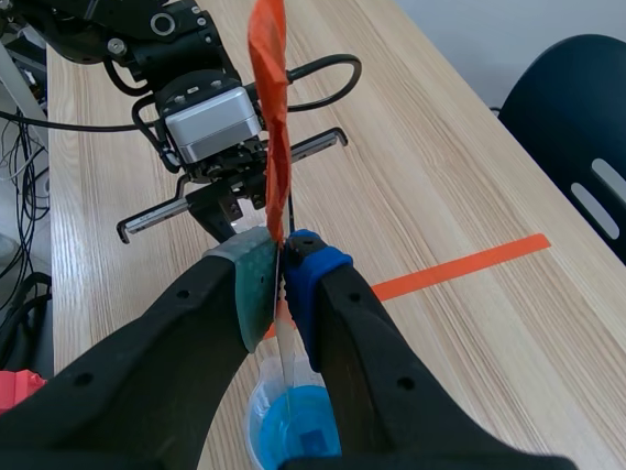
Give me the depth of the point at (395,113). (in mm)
about 606 mm
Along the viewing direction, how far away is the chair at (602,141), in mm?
about 601 mm
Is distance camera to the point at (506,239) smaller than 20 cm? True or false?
false
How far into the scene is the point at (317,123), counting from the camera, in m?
about 0.593 m
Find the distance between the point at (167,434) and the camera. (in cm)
about 7.6 cm
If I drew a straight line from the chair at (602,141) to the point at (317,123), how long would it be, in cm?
about 40.9 cm
